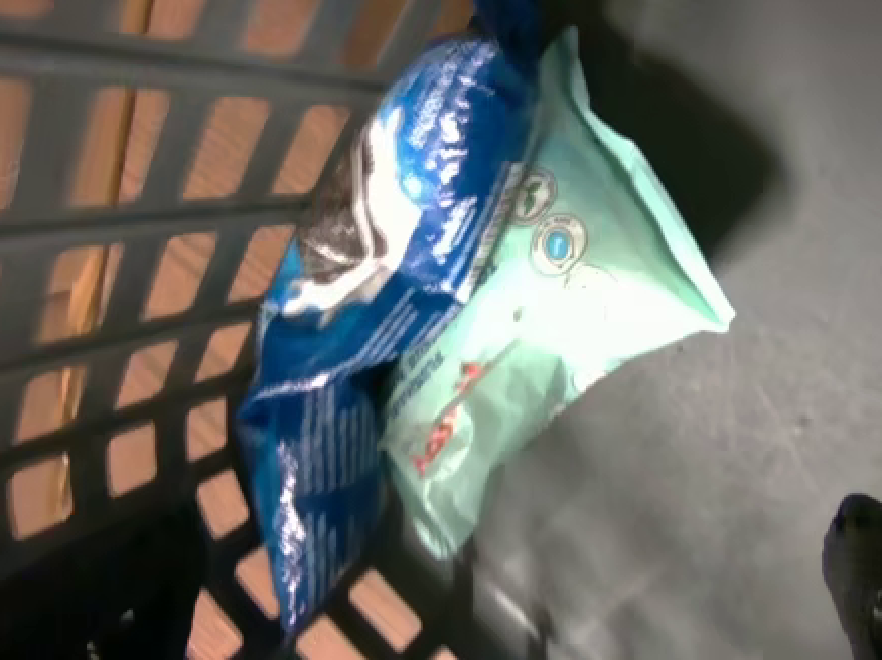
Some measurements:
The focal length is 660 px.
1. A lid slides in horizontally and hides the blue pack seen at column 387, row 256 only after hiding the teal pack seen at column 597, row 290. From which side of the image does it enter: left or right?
right
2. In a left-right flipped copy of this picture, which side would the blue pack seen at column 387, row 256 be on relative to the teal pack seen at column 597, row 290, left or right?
right
